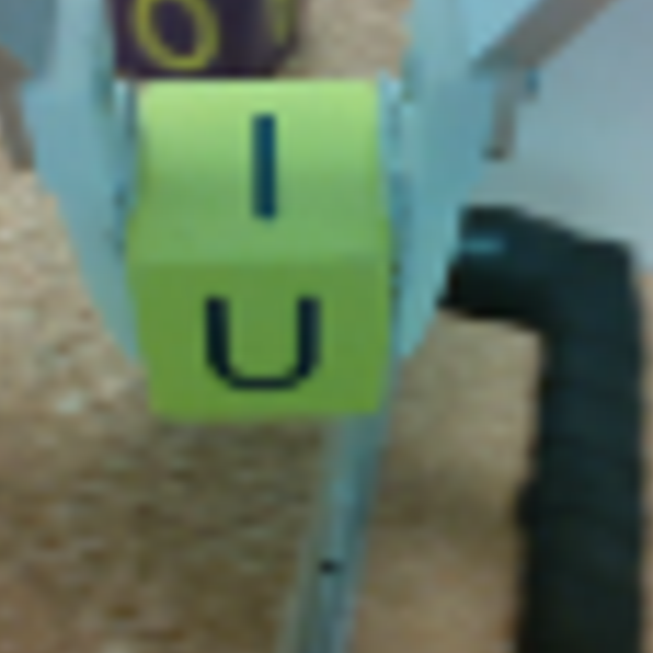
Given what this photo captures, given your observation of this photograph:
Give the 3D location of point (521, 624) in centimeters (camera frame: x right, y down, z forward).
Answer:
(4.8, 7.3, 30.2)

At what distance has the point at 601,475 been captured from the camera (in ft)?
1.062

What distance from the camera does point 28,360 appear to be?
0.787 feet

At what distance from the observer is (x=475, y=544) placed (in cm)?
47.0

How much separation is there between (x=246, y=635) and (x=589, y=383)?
16.1 cm

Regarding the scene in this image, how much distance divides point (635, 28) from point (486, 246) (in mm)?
197

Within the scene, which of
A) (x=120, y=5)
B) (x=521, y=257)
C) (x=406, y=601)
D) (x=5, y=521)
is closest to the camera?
(x=5, y=521)

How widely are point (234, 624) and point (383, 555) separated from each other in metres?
0.259

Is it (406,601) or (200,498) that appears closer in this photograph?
(200,498)

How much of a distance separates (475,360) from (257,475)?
0.299m

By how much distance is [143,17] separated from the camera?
282 millimetres

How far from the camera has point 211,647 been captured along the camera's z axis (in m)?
0.209

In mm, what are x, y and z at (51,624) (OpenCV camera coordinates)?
(-47, 51, 208)

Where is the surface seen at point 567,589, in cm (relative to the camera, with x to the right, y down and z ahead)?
(5.9, 6.5, 30.4)

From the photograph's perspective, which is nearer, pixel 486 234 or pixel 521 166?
pixel 486 234

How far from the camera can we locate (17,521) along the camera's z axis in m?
0.219

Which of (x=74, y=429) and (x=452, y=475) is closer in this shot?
(x=74, y=429)

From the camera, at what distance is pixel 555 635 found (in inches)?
11.70

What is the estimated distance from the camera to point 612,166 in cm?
54.1

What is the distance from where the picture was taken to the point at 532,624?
0.985ft

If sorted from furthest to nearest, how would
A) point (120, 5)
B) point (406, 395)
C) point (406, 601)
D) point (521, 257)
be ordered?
point (406, 395) → point (406, 601) → point (521, 257) → point (120, 5)

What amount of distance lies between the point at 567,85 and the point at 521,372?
12.7cm

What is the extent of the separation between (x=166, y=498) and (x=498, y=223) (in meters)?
0.175
